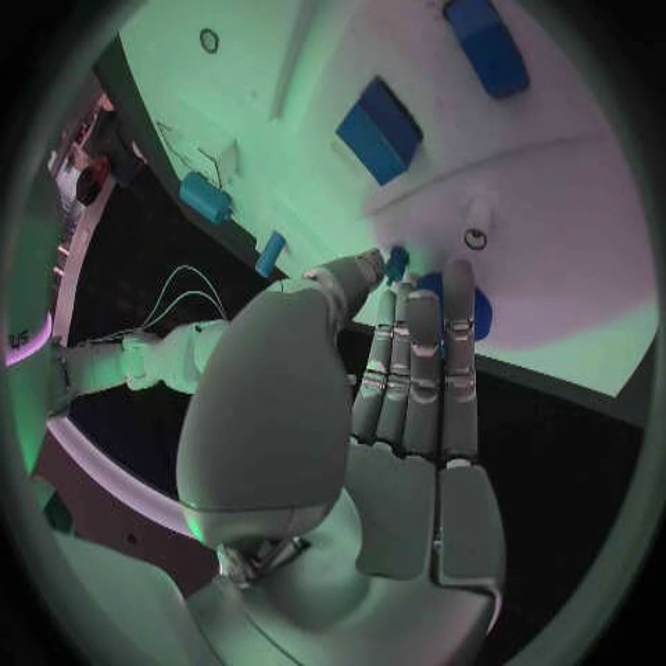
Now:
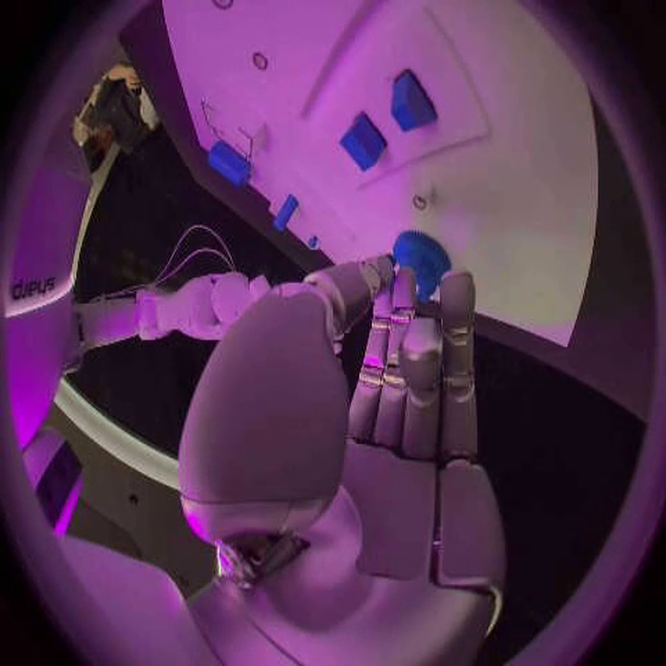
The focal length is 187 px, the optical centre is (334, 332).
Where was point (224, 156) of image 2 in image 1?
[195, 188]
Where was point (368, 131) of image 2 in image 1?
[390, 110]
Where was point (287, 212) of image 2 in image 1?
[274, 252]
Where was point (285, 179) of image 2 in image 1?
[266, 212]
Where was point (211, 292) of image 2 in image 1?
[195, 341]
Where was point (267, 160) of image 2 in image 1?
[243, 188]
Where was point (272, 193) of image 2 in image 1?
[256, 230]
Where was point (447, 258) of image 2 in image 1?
[489, 308]
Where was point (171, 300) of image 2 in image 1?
[157, 348]
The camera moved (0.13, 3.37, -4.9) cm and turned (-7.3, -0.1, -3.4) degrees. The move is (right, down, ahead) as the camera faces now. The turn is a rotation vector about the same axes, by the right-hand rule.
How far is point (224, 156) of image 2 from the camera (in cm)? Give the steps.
Same point in image 1: (195, 188)
Lens distortion: too large to triangulate
Depth ≈ 18.3 cm
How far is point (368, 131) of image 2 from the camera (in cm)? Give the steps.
Same point in image 1: (390, 110)
Lens distortion: too large to triangulate
Depth ≈ 8.1 cm
